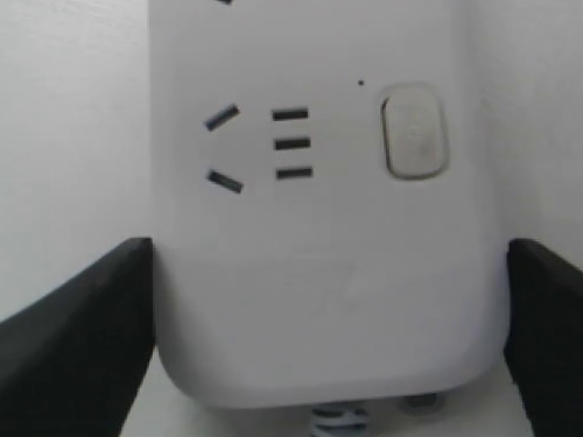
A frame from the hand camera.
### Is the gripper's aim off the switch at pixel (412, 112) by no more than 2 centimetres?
no

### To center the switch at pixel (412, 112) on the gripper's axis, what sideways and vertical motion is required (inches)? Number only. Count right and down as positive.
[0.6, -1.6]

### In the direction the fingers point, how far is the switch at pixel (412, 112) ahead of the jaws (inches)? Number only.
0.3

